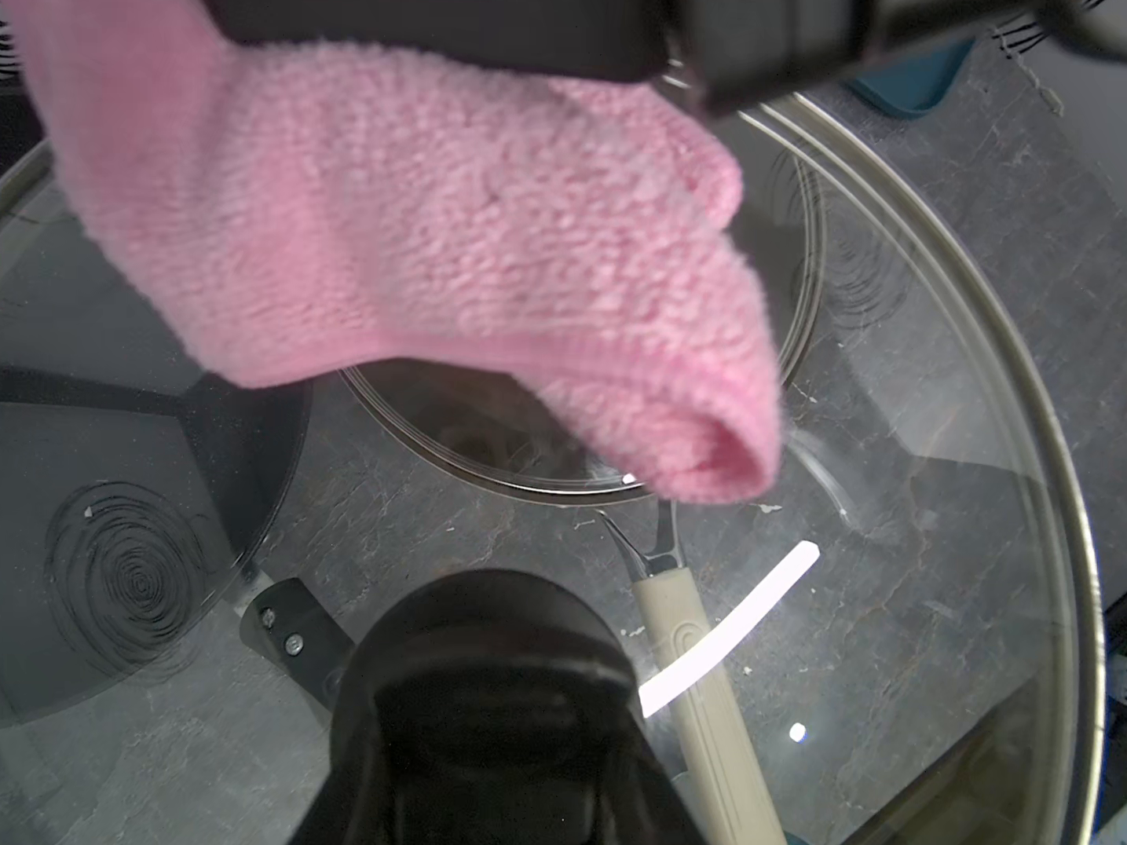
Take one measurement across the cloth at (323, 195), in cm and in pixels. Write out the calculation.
Physical size ≈ 11.7 cm
Edges: (33, 97), (773, 347)
Apparent size = √((773 - 33)² + (347 - 97)²) = 781 px
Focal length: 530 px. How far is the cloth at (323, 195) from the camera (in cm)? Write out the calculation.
Depth = focal length × physical size / apparent size = 530 × 11.7 / 781 = 7.9 cm
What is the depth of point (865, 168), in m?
0.146
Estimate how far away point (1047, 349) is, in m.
0.424
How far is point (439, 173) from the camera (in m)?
0.080
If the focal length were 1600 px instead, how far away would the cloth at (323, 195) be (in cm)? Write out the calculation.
Depth = focal length × physical size / apparent size = 1600 × 11.7 / 781 = 24.0 cm
